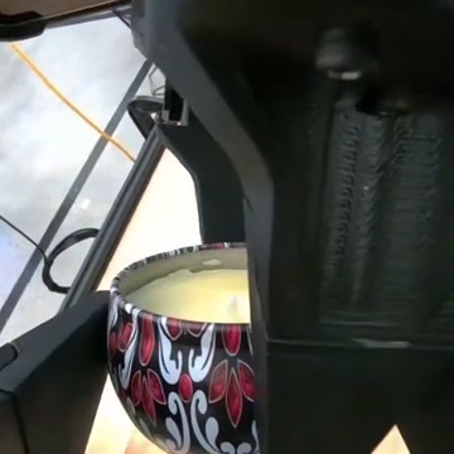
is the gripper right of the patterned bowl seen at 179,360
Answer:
yes
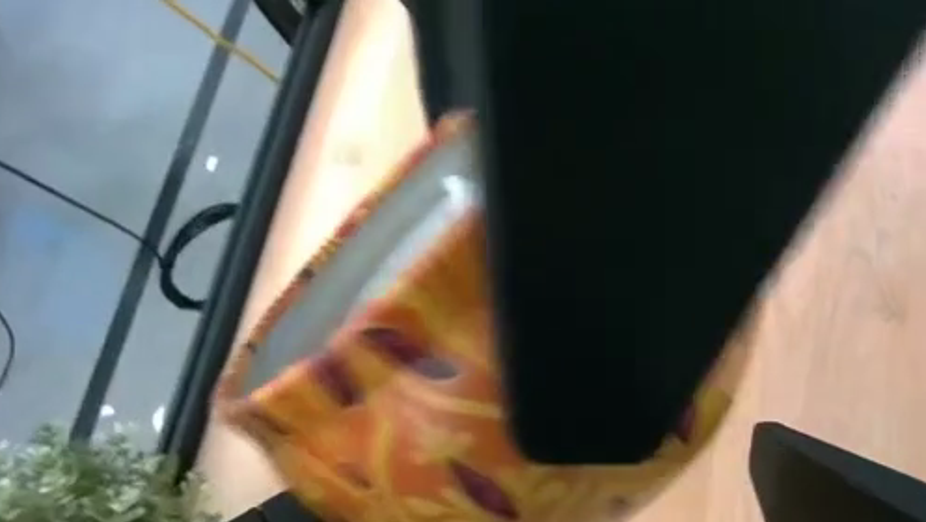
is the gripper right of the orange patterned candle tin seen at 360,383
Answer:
yes
